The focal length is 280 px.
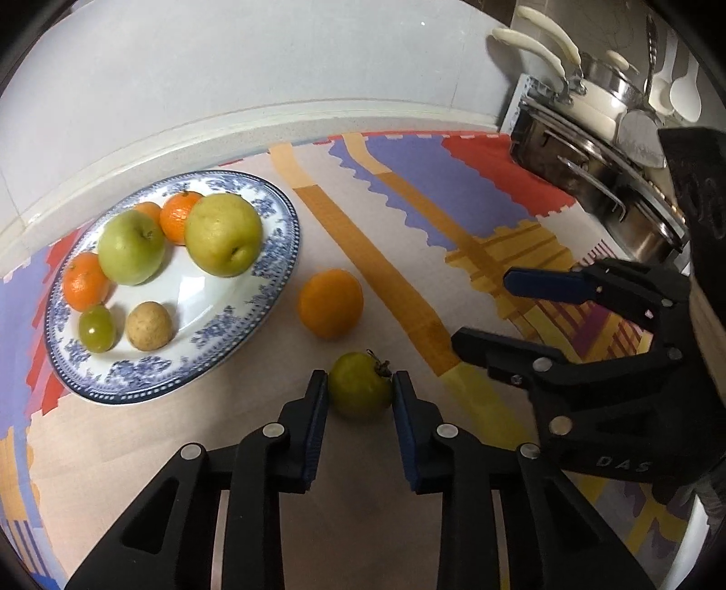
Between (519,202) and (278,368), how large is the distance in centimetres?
32.6

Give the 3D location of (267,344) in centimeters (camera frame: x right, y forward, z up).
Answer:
(-4.8, 14.0, -1.9)

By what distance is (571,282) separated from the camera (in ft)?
0.402

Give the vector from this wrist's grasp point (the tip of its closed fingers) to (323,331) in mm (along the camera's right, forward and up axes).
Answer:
(-17, 4, 24)

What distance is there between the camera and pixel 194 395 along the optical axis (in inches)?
4.60

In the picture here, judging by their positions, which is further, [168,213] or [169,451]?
[168,213]

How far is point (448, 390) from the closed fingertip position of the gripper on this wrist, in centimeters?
4.8

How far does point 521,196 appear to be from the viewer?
0.983 feet

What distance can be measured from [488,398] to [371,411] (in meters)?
0.072

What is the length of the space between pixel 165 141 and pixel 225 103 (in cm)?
7.0

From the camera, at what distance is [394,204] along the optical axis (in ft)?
0.762

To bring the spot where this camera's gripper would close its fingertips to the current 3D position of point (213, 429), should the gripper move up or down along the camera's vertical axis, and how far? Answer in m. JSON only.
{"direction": "down", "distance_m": 0.022}

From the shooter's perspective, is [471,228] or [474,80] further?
[474,80]

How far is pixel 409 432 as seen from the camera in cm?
7.9

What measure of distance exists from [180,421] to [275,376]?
56 millimetres

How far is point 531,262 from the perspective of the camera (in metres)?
0.217

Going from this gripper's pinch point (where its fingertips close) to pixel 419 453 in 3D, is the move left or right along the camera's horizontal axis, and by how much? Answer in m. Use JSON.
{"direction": "right", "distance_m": 0.017}

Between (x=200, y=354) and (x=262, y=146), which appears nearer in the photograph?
(x=200, y=354)

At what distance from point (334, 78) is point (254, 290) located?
0.258m

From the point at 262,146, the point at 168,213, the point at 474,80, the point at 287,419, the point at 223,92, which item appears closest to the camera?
the point at 287,419

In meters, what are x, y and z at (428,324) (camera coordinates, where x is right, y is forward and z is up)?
(0.041, 0.161, -0.009)

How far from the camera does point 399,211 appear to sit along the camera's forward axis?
0.226 metres

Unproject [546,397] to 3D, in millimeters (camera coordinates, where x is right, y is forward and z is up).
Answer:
(65, 77, -31)

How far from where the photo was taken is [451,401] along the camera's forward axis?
13.4 centimetres

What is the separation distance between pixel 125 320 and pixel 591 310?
1.216 feet

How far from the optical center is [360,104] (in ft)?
0.888

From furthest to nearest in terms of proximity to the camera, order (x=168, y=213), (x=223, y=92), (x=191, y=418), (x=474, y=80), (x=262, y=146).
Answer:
(x=474, y=80) → (x=262, y=146) → (x=223, y=92) → (x=168, y=213) → (x=191, y=418)
